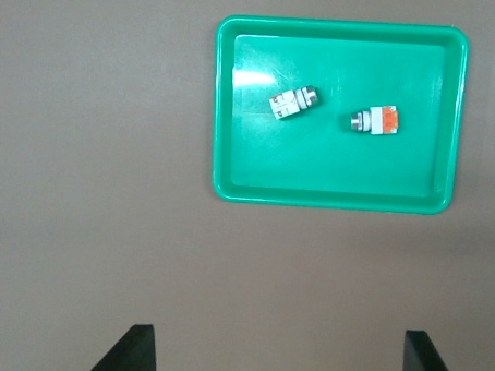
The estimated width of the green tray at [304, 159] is 33.4 centimetres.
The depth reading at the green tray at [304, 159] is 61.1 centimetres.
